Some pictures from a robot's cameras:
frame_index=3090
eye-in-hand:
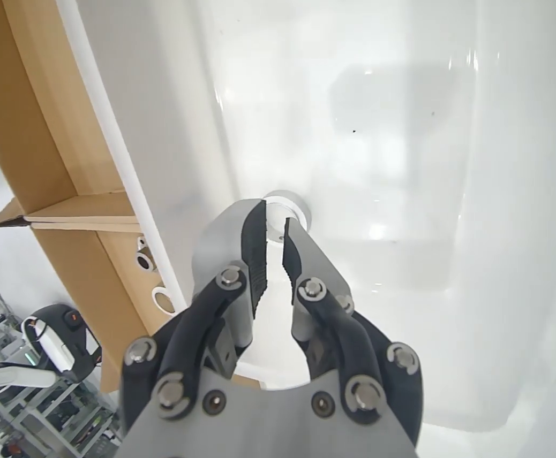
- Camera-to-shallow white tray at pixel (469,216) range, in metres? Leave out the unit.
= 0.174
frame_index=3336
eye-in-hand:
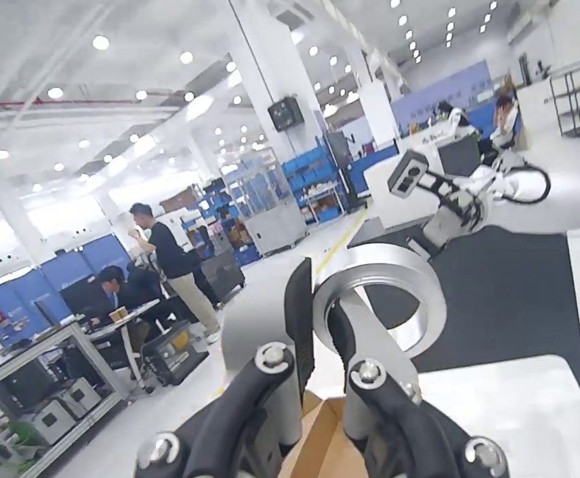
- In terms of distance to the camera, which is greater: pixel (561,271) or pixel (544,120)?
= pixel (544,120)
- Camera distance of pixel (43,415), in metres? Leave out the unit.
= 2.446
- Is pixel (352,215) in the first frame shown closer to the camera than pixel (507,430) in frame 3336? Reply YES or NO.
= YES
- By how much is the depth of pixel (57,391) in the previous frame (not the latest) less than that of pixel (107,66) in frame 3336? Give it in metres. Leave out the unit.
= 2.684
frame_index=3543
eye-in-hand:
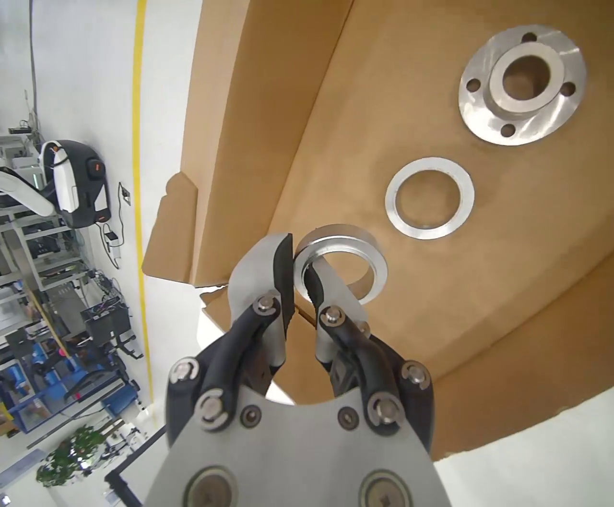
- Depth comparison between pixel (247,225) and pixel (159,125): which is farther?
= pixel (159,125)
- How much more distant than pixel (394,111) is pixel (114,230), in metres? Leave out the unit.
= 2.085
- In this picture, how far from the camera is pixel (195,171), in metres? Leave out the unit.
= 0.356
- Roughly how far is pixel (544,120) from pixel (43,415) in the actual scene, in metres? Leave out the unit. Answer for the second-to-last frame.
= 8.382
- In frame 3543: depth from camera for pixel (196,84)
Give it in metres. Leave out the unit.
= 0.296
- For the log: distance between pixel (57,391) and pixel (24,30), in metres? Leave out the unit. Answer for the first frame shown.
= 4.171
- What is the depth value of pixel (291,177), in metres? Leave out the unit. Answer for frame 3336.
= 5.795
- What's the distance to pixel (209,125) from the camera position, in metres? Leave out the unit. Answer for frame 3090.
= 0.212
